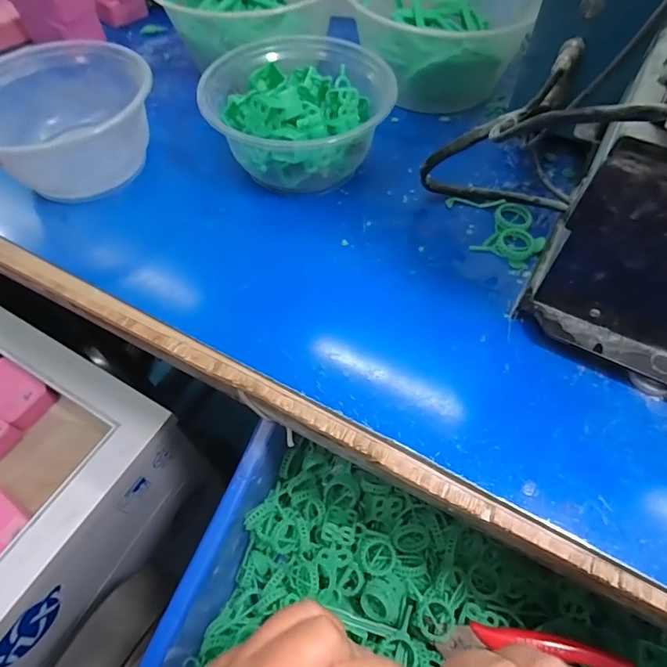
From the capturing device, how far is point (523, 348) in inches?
10.57

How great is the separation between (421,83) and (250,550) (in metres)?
0.393

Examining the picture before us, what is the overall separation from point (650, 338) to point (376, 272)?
16.0cm

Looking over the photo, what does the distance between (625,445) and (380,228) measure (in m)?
0.198

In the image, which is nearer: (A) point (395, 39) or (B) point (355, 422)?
(B) point (355, 422)

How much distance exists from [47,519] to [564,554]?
0.377 metres

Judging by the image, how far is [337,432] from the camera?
248 millimetres

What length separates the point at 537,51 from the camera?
1.020ft

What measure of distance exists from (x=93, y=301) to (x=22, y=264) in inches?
2.53

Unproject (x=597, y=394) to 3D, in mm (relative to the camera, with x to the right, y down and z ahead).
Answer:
(147, 34, 252)

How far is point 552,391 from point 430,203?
0.526 feet

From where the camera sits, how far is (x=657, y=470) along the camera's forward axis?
0.229 m

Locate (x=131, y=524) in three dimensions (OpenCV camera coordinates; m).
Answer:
(-0.197, 0.187, 0.444)

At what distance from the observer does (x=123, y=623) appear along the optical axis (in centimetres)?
34.3

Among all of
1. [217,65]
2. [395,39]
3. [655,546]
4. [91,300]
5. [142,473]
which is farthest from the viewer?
[142,473]

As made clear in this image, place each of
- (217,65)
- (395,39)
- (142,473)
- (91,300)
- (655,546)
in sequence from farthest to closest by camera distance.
(142,473) > (395,39) > (217,65) > (91,300) > (655,546)

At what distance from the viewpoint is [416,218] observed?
0.329m

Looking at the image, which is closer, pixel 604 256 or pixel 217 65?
pixel 604 256

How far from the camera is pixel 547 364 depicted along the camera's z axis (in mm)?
263

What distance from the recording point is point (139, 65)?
33.6cm

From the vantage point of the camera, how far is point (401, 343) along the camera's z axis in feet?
0.907

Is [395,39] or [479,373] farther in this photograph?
[395,39]

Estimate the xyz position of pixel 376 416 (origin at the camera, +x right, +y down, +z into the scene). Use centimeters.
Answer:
(2.3, 4.5, 24.7)
